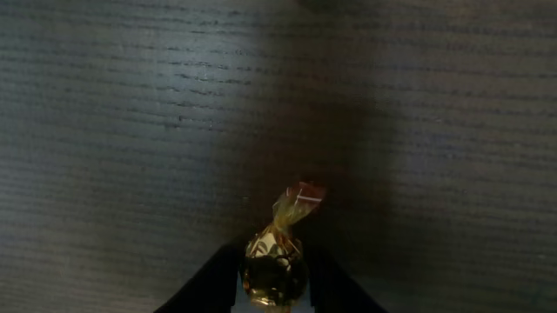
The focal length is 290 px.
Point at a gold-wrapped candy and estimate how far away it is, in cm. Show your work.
Pixel: (275, 269)
Edges: (250, 240), (301, 250)
Apparent span = √((301 − 250)² + (250 − 240)²) = 52 px
True span ≈ 1.5 cm
Depth = focal length × true span / apparent span = 290 × 1.5 / 52 = 8.4 cm
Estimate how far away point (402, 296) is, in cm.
10.0
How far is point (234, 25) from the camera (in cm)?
8.0
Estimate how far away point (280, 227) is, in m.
0.084
